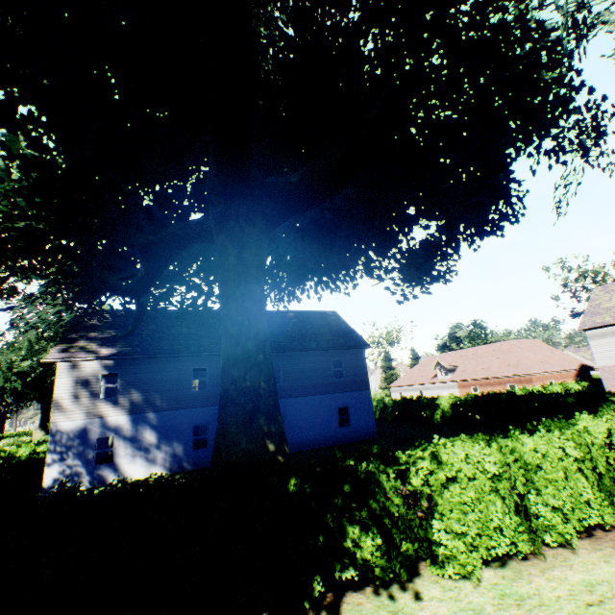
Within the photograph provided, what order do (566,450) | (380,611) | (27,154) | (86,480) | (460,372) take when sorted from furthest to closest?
(460,372) → (86,480) → (27,154) → (566,450) → (380,611)

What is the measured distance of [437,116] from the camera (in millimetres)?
12766

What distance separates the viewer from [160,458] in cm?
1789

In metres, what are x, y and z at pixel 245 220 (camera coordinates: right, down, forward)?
(-1.99, -2.79, 9.86)

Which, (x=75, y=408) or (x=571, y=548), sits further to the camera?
(x=75, y=408)

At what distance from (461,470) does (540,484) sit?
205cm

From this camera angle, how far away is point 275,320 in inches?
1046

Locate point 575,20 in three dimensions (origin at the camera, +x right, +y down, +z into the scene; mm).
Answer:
(8479, -9088, 9742)

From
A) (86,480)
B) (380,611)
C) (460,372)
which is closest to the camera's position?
(380,611)

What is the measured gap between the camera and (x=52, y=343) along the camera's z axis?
190ft

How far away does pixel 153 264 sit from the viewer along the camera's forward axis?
492 inches

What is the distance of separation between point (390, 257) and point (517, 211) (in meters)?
6.35

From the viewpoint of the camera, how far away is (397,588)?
5.84 metres

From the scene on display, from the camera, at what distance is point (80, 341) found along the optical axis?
1906 centimetres

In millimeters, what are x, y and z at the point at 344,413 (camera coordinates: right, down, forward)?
(3028, 8692, 25172)

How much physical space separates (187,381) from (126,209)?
11136 millimetres

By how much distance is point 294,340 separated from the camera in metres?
23.6

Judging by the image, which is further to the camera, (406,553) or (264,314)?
(264,314)

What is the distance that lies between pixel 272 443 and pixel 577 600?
6.70 metres

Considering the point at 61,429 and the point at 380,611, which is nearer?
the point at 380,611

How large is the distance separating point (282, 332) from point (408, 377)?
115 feet

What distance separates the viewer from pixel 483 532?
6258 millimetres

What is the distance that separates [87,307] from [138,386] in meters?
5.92
